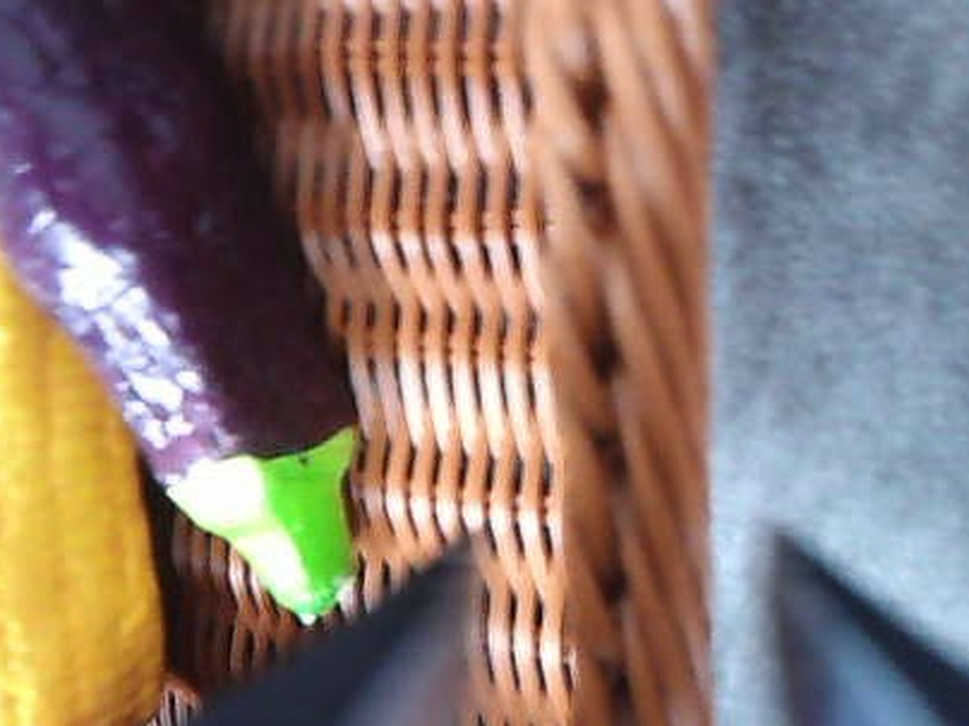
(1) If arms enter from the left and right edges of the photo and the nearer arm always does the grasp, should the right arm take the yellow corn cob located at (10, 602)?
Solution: no
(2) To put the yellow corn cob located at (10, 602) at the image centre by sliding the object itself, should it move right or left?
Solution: right
